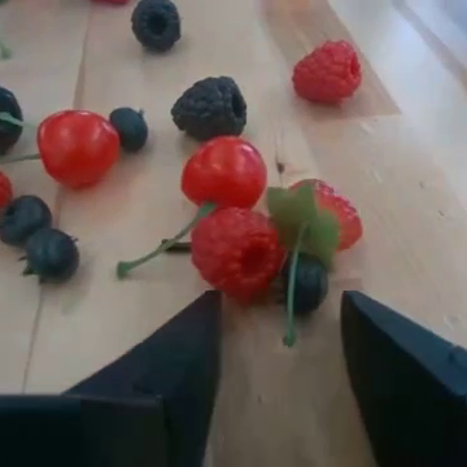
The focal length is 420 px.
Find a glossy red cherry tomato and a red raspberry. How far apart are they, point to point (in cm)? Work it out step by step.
Glossy red cherry tomato: at (225, 171), depth ≈ 12.1 cm
Red raspberry: at (238, 251), depth ≈ 10.4 cm
Difference in the image plane ≈ 2.3 cm
Depth difference = 12.1 − 10.4 = 1.7 cm
Straight-line distance = √(difference in the image plane² + depth difference²) = √(2.3² + 1.7²) = 2.9 cm
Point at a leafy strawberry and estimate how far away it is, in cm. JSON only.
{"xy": [328, 217], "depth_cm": 10.8}
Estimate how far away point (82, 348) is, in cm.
10.6
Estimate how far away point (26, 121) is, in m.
0.164
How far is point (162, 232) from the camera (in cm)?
13.0
